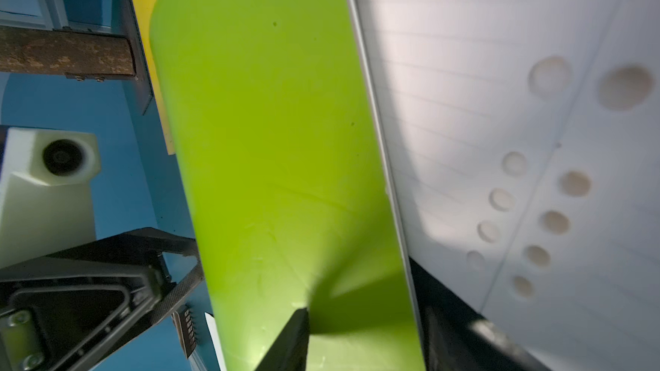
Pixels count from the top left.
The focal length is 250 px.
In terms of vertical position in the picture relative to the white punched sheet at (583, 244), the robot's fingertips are further down.
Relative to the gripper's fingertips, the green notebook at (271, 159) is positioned 0.035 metres left, 0.053 metres up and 0.031 metres forward.
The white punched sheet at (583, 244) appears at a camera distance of 0.057 metres.
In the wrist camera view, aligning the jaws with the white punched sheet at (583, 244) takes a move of 0.051 metres right and 0.052 metres up.
